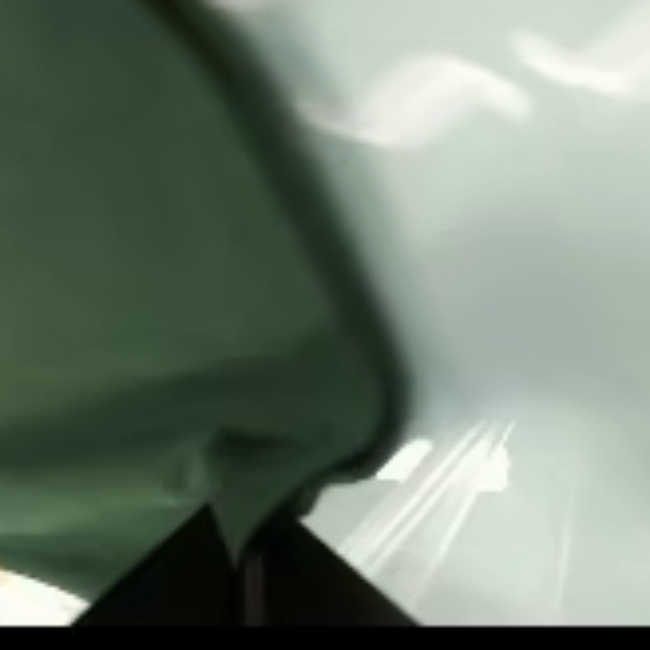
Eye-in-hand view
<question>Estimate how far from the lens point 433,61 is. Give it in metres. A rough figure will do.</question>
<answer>0.13</answer>
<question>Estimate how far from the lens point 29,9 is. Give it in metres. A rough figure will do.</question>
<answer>0.16</answer>
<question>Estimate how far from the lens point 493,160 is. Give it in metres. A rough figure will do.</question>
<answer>0.14</answer>
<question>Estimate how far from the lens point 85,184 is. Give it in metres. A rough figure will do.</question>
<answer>0.17</answer>
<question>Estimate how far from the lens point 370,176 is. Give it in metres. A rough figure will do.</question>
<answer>0.15</answer>
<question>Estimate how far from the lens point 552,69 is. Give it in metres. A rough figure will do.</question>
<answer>0.12</answer>
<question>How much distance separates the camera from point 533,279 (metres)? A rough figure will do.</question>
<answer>0.14</answer>
